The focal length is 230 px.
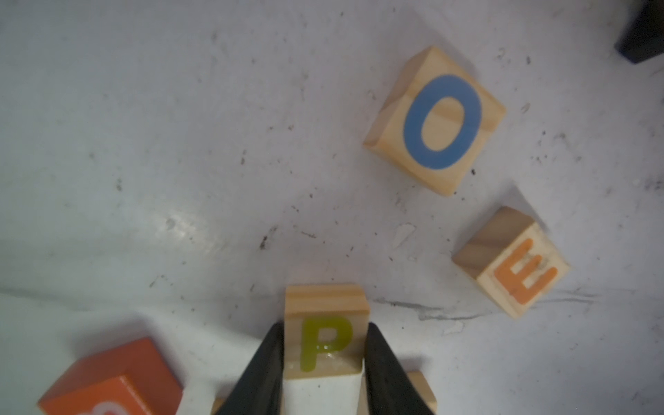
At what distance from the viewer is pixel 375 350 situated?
0.078 metres

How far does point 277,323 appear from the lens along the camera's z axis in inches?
3.71

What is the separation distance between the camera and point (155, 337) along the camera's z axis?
0.090 m

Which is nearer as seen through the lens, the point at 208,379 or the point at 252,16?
the point at 252,16

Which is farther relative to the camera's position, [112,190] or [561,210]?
[561,210]

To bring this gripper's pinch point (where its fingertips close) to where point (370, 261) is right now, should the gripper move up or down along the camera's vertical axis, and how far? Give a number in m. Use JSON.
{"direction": "up", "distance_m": 0.029}

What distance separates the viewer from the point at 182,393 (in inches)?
3.80

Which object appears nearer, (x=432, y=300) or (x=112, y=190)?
(x=112, y=190)

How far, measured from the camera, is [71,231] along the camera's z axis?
75 mm

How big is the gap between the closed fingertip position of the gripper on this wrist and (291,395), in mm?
37

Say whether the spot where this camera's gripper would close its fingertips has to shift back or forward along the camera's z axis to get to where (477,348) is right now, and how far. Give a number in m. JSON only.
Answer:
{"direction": "forward", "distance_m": 0.021}

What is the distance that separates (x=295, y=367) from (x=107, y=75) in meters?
0.105

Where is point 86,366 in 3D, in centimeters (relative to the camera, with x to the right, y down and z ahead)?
(-8.6, 5.4, 8.3)

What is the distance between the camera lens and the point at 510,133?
8.7 centimetres

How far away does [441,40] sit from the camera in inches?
2.94

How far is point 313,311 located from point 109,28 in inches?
3.82

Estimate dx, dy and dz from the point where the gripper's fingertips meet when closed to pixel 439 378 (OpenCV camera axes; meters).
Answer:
(0.057, 0.032, 0.023)

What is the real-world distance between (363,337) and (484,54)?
100 millimetres

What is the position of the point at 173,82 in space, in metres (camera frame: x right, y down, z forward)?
(-0.045, -0.034, 0.068)

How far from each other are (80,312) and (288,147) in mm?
93

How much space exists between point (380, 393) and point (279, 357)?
3.6 cm

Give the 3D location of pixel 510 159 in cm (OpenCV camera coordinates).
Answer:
(7.1, -1.6, 9.0)

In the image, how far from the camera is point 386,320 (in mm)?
103

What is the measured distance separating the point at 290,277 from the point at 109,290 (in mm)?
64

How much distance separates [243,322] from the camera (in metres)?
0.093
